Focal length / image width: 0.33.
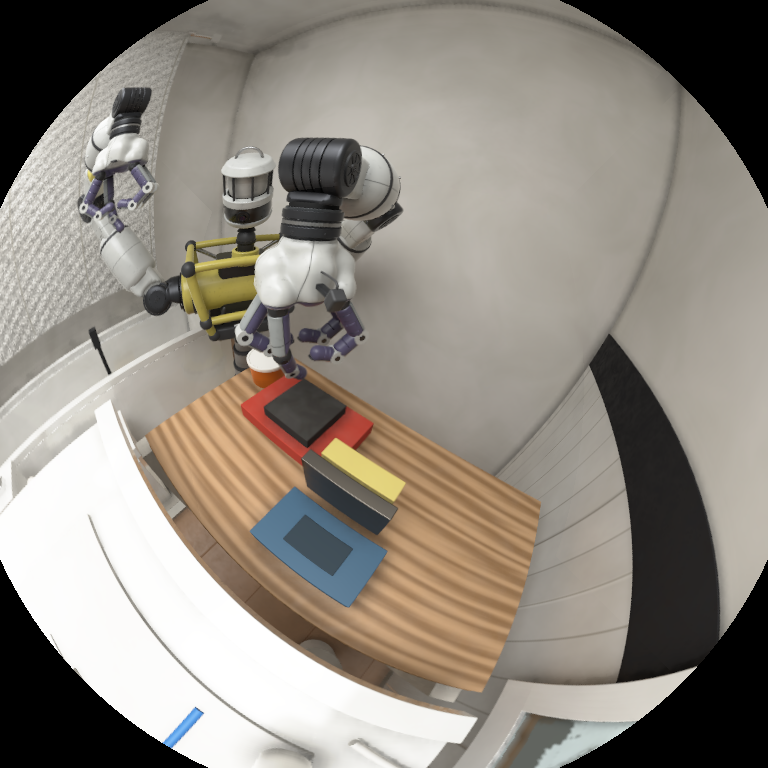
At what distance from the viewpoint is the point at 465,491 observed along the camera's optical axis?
0.537 m

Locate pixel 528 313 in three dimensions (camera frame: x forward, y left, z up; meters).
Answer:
(0.875, -0.575, 0.281)

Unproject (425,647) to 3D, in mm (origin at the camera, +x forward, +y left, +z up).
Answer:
(262, -71, -449)

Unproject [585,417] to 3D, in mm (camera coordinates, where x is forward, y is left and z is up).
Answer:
(674, -688, -114)

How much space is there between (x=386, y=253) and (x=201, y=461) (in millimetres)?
1063

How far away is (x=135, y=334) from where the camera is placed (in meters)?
1.108

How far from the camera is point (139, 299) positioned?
119.0cm

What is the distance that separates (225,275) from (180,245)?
1309 mm

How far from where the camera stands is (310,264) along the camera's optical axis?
0.917ft

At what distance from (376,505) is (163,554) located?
31.3 cm

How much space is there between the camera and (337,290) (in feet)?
0.880

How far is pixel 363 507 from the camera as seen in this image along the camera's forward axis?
31.5cm

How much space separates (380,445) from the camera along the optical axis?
1.935 feet

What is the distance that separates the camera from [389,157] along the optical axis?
2.608 ft

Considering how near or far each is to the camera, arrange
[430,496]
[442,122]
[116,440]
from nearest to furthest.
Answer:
[116,440] < [430,496] < [442,122]

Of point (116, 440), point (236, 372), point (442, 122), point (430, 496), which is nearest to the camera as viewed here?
point (116, 440)

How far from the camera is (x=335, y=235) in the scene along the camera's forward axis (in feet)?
0.932

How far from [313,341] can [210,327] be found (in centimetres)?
62.4

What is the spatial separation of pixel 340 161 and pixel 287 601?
61.7cm

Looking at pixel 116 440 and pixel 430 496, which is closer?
pixel 116 440

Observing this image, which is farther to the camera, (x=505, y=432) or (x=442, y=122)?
(x=505, y=432)

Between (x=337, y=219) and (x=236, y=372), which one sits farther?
(x=236, y=372)

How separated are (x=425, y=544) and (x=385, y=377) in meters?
1.057
